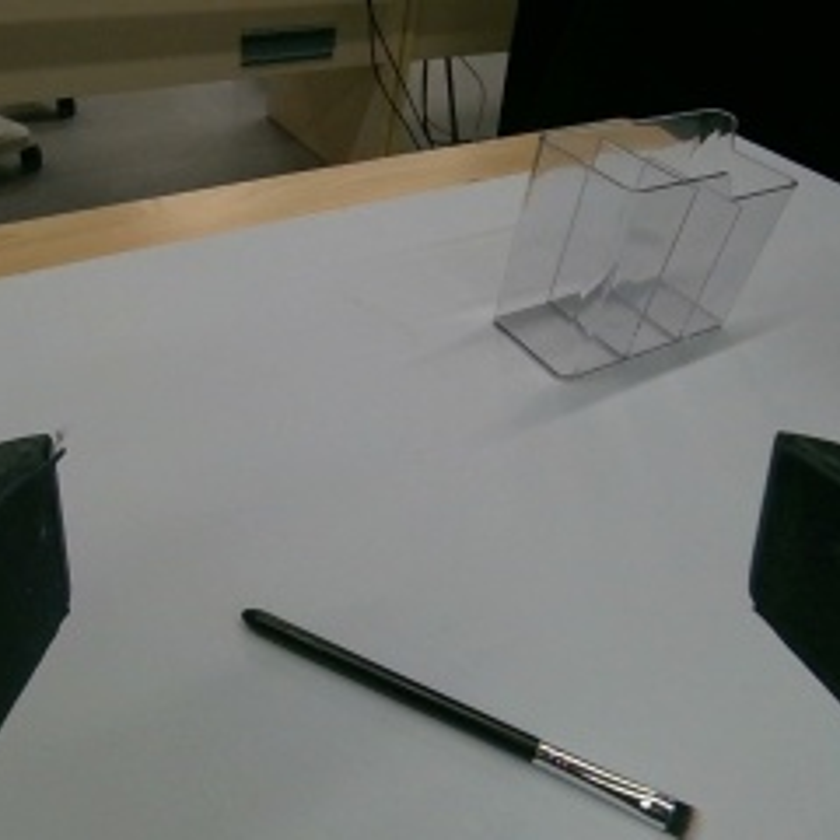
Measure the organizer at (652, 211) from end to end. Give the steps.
Actual size ≈ 13.7 cm
Endpoints: (610, 362), (681, 113)
Size in the image = √((681 - 610)² + (362 - 113)²) = 259 px
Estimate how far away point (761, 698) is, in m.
0.252
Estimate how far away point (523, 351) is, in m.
0.389
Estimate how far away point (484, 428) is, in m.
0.343
